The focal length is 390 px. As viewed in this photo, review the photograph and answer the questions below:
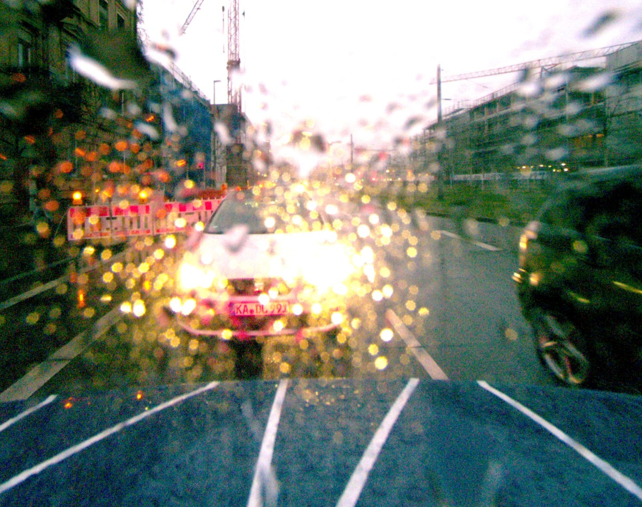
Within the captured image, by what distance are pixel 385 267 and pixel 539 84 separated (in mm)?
82022

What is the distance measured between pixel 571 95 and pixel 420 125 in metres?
49.3

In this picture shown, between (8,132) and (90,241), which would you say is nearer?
(90,241)

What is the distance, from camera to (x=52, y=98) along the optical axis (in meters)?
13.6

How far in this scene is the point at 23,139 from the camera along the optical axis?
43.2 feet

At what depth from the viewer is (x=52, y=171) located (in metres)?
14.2

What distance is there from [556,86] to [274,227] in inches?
3502

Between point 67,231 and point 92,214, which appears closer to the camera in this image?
point 92,214

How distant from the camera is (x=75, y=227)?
32.3 ft

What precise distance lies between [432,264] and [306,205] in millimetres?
3291

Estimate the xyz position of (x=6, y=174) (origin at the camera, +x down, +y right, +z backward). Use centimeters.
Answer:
(-258, -1043, -1155)

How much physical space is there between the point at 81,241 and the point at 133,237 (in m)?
1.29

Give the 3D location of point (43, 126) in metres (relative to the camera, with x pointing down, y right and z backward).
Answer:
(-4.75, -10.57, -13.10)

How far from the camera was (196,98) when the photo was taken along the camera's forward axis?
3046 cm

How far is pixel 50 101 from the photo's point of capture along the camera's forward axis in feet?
39.3

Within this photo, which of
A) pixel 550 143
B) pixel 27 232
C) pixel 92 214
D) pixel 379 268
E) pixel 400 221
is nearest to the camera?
pixel 379 268

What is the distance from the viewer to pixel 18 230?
11773 millimetres

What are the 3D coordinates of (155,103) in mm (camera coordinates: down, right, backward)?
(-9799, -10944, -23100)

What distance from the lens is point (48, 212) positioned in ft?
38.0

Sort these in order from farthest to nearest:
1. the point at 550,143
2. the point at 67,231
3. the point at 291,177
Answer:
the point at 550,143 → the point at 291,177 → the point at 67,231

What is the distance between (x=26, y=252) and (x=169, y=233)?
11.4ft

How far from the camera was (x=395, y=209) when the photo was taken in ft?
59.7
